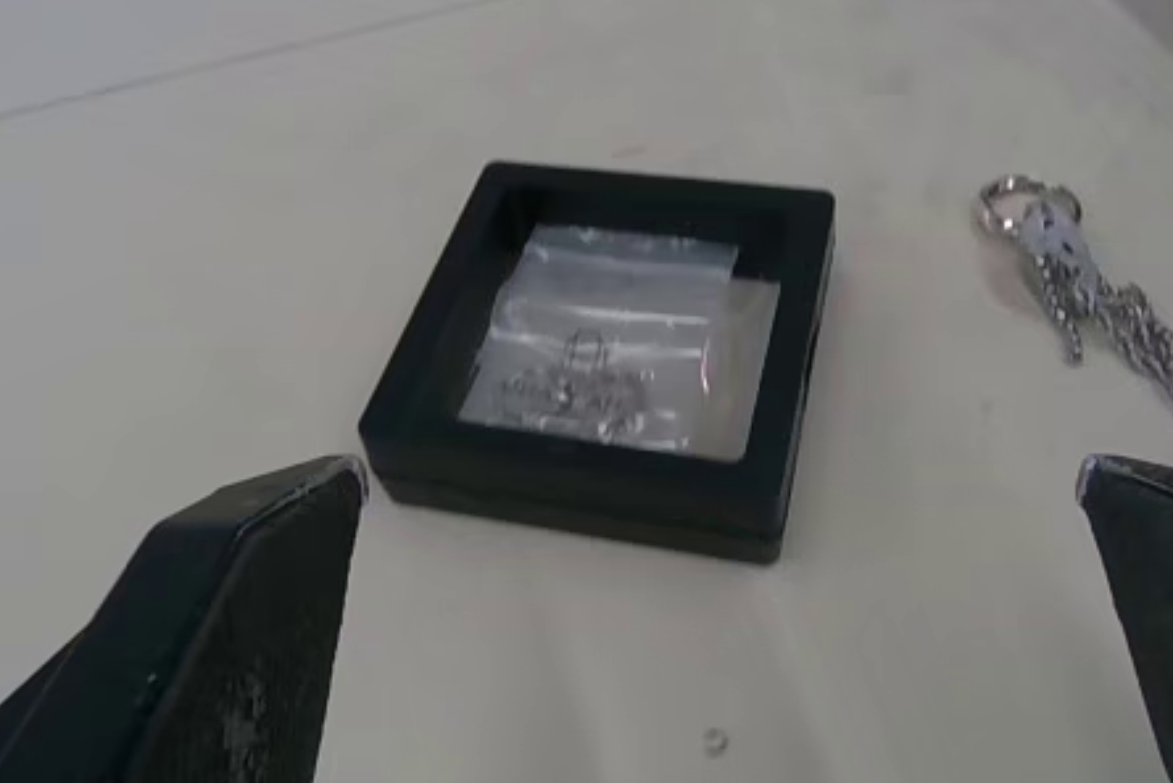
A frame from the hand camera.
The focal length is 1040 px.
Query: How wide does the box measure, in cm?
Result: 6.9 cm
